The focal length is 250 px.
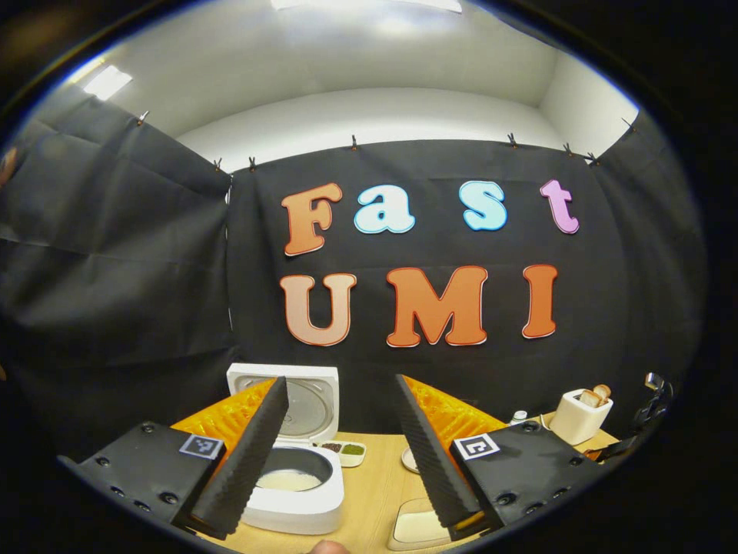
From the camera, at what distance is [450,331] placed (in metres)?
0.808

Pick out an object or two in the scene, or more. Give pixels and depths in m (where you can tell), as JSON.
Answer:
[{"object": "open rice cooker", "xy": [297, 454]}, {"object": "plain white wall", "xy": [370, 111], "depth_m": 1.177}, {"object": "white ceiling", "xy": [309, 54]}, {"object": "bright light panel", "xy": [108, 81]}]

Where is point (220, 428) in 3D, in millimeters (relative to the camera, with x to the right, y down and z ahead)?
(-63, 78, 75)

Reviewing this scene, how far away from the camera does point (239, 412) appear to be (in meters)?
0.093

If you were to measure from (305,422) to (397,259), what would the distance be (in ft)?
2.174

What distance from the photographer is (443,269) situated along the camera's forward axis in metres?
0.845

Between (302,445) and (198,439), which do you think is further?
(302,445)

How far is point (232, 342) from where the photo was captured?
37.33 inches

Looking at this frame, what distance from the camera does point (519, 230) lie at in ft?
2.688

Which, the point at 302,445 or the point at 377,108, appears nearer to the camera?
the point at 302,445

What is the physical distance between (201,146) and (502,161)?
6.647 feet

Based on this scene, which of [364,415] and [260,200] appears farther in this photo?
[260,200]

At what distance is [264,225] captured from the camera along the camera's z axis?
101.0 centimetres

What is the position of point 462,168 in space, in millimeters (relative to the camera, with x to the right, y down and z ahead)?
(411, -519, 903)

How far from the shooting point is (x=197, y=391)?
686mm

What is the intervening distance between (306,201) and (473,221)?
0.692 m

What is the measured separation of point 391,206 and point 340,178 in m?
0.281

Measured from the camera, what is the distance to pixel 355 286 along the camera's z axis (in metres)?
0.895
